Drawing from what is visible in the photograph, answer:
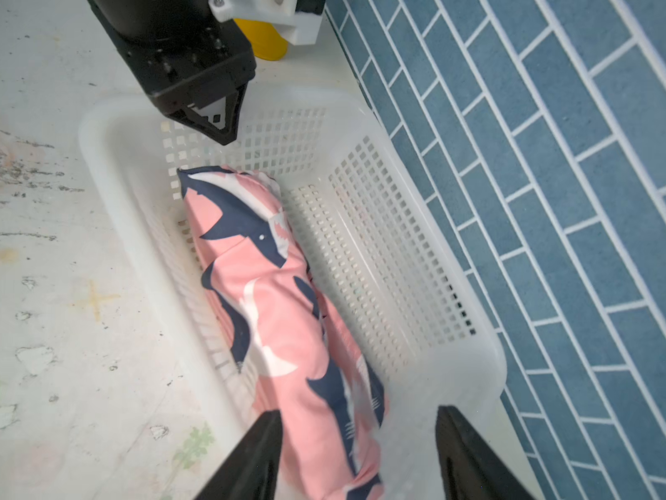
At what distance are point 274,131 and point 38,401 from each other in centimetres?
28.1

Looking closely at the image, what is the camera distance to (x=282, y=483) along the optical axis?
205 millimetres

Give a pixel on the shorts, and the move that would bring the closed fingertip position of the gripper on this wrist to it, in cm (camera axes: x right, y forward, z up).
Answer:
[277,311], offset (-4.9, 12.9, 0.7)

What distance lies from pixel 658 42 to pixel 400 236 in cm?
27.1

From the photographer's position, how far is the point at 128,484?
0.729ft

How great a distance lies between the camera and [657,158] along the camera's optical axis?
237 millimetres

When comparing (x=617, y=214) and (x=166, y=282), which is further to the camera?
(x=617, y=214)

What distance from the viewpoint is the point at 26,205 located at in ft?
0.833

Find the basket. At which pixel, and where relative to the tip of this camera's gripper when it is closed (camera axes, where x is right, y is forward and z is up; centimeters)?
[446, 302], offset (12.1, 21.2, -0.3)

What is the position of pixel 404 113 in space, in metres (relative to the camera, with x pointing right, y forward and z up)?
(0.117, 0.446, 0.203)

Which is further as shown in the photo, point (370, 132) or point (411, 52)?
point (411, 52)

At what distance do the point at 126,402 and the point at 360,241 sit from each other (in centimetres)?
29.1

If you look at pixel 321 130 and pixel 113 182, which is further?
pixel 321 130

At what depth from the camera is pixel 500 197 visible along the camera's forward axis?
35.6cm

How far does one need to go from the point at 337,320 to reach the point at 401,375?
12.7cm

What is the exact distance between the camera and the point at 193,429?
0.825 feet

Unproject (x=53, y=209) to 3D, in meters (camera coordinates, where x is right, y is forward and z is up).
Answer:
(-0.244, 0.261, 0.033)

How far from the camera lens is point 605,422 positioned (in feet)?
1.026

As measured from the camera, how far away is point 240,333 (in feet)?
0.770
